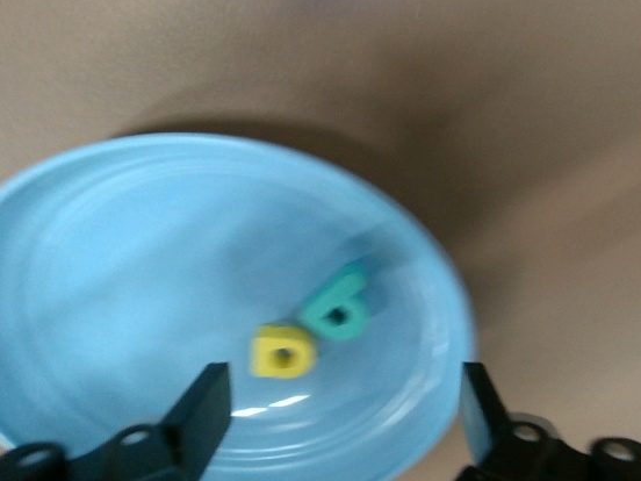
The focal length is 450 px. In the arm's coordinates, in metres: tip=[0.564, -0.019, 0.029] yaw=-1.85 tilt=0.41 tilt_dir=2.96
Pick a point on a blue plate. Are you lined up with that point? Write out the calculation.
Blue plate: at (105, 260)
Spot straight below the gripper: (347, 334)
Offset right in the image ≈ -0.094 m
Offset up in the image ≈ 0.033 m
Image right, in the arm's axes = (cos(yaw), sin(yaw)) = (cos(-1.85), sin(-1.85)) = (-0.276, -0.961)
Image up, in the arm's axes = (-sin(yaw), cos(yaw)) = (0.961, -0.276)
Move = offset right × image right + offset up × image up = -0.094 × (-0.276, -0.961) + 0.033 × (0.961, -0.276) = (0.058, 0.081) m
Target = tip + move = (0.564, -0.019) + (0.058, 0.081) = (0.622, 0.062) m
Length of the move = √(0.058² + 0.081²) = 0.100 m
Lined up (within 0.02 m)? 0.100 ≥ 0.02, so no
